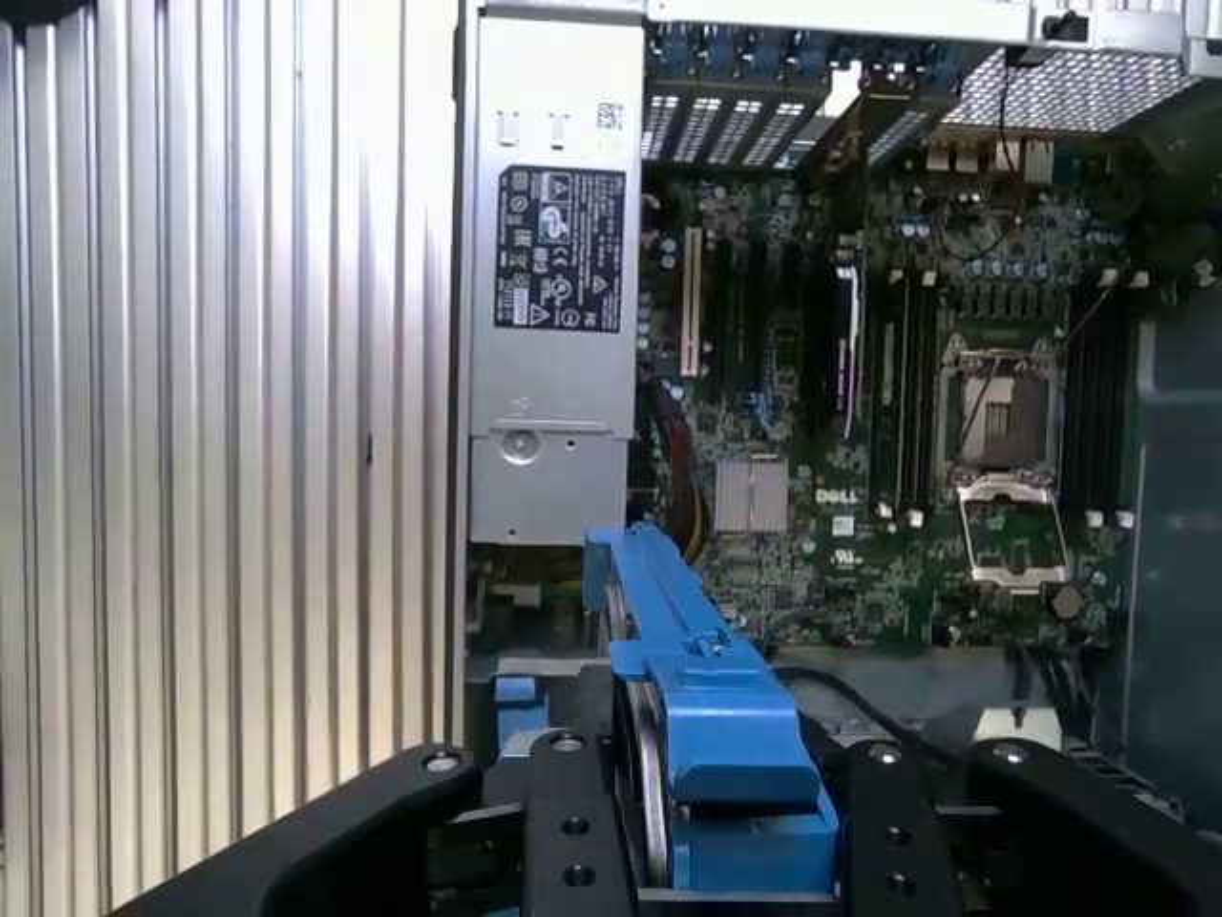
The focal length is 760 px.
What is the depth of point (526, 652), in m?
0.34
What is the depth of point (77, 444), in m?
0.47
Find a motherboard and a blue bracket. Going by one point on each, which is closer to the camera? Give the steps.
Motherboard: pixel (898, 390), depth ≈ 46.3 cm
Blue bracket: pixel (736, 753), depth ≈ 10.4 cm
Depths: 10.4 < 46.3
Answer: blue bracket
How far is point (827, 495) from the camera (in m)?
0.47
